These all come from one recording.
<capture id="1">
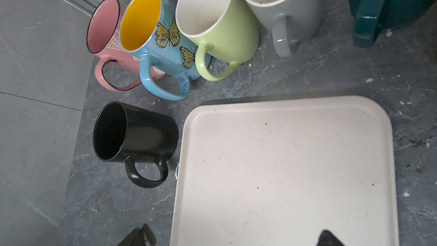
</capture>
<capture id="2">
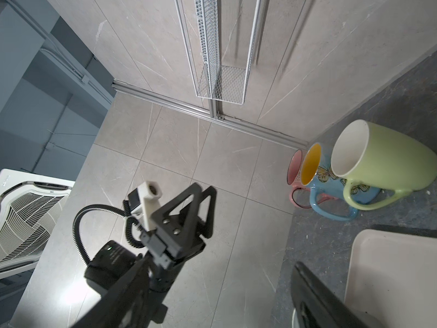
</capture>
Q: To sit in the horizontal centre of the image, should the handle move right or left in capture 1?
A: Right.
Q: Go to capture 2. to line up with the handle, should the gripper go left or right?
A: Right.
